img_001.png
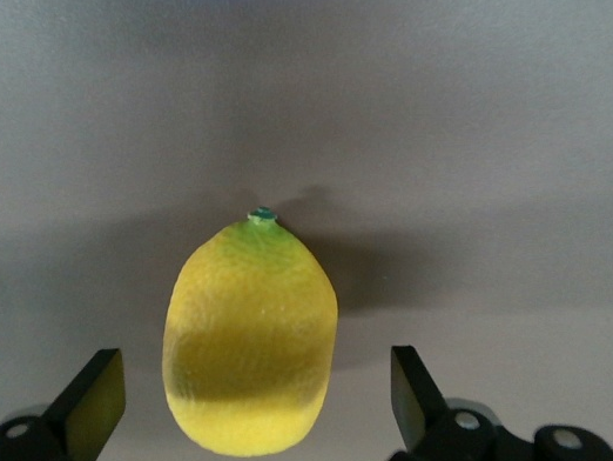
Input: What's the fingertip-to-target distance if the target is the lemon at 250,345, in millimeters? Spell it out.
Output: Twenty-one millimetres
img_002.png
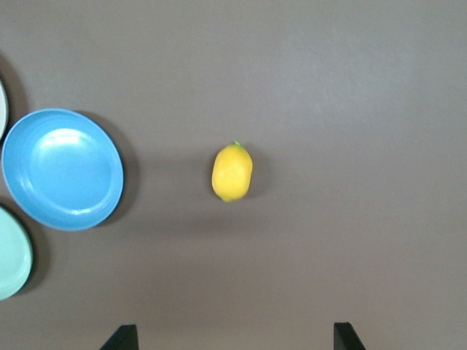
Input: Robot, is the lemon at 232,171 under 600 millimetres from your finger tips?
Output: Yes
